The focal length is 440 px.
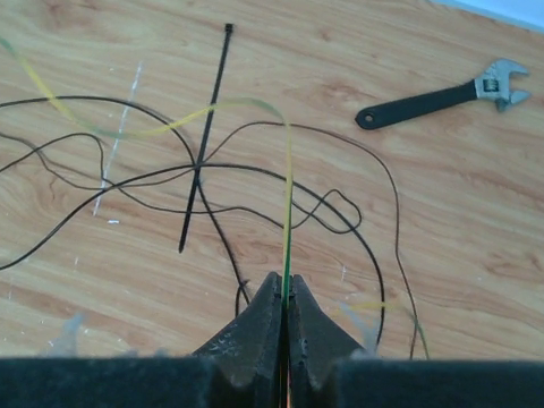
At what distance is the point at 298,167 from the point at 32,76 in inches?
11.16

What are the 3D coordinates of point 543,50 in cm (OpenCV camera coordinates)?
(29.8, -16.9, 47.8)

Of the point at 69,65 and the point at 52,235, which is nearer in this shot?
the point at 52,235

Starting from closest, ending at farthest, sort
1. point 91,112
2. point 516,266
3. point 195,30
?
point 516,266
point 91,112
point 195,30

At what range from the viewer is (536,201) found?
0.419 m

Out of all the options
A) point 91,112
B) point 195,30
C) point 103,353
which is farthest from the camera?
point 195,30

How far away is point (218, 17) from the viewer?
48.3cm

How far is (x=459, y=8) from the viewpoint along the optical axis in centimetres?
49.5

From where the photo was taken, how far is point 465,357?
0.372m

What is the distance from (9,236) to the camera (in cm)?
39.9

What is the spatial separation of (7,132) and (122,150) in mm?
114

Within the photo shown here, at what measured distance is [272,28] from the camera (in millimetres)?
480

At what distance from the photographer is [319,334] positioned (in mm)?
90

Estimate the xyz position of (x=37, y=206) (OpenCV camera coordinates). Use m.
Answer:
(-0.214, 0.003, 0.409)

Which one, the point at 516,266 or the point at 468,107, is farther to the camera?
the point at 468,107

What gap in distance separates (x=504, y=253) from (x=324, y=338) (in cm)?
37.6

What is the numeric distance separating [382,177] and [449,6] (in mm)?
228

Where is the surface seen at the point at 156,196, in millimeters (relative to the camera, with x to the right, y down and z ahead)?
(-106, -6, 414)

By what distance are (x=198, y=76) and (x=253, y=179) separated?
0.126 metres

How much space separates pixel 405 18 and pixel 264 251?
0.998 ft

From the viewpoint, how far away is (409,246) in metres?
0.402

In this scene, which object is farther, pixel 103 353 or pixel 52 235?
pixel 52 235

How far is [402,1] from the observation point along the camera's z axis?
496 millimetres
